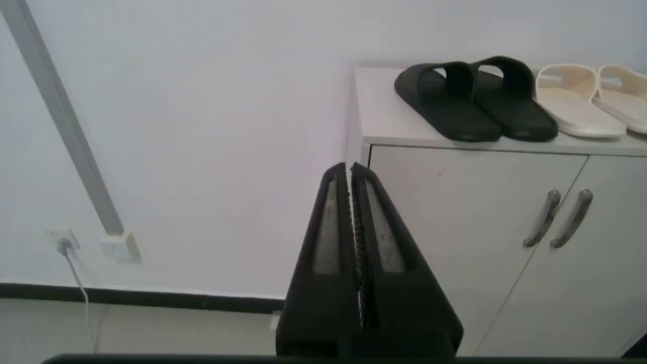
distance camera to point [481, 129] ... 387 millimetres.
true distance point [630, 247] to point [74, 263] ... 1334 millimetres.
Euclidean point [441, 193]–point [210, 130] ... 524 millimetres.
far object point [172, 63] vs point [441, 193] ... Point [172, 63].
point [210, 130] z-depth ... 737 millimetres.
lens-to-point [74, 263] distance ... 990 millimetres.
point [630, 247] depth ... 495 millimetres.
